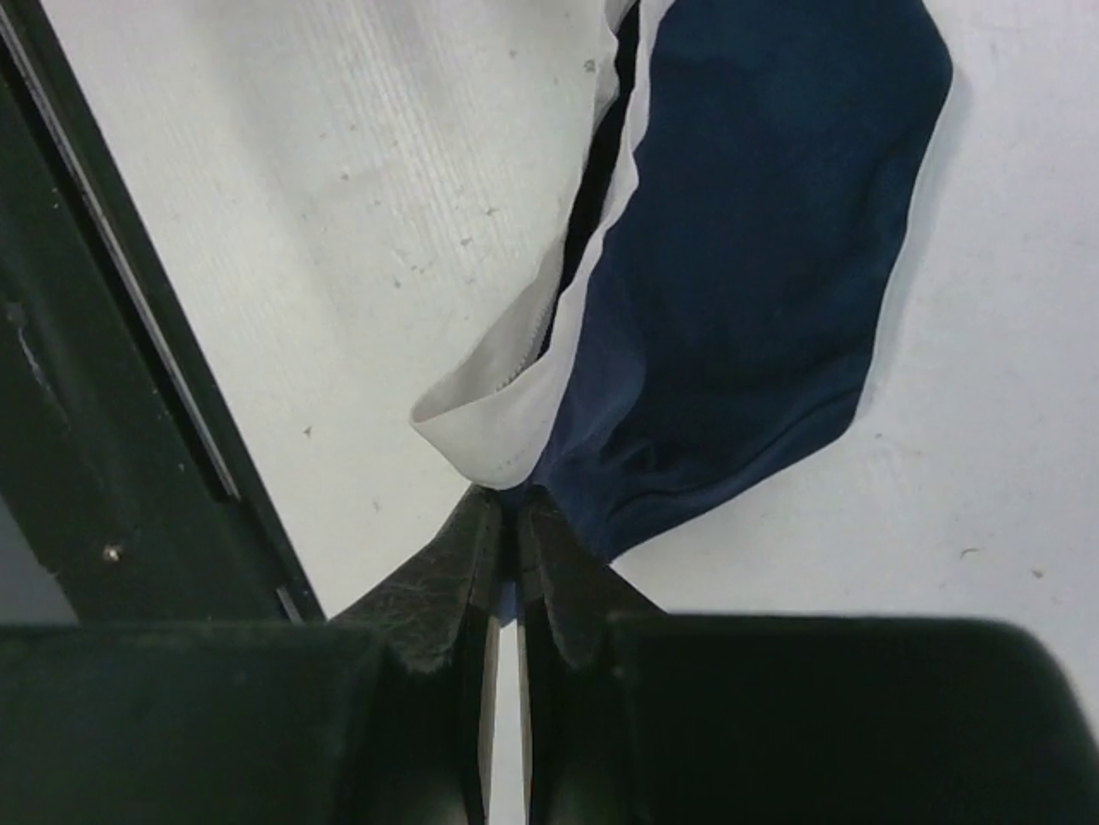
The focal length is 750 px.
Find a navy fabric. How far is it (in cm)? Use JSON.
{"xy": [797, 85], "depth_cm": 27.0}
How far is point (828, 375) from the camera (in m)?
0.30
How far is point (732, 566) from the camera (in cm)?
34.4
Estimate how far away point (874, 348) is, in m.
0.29
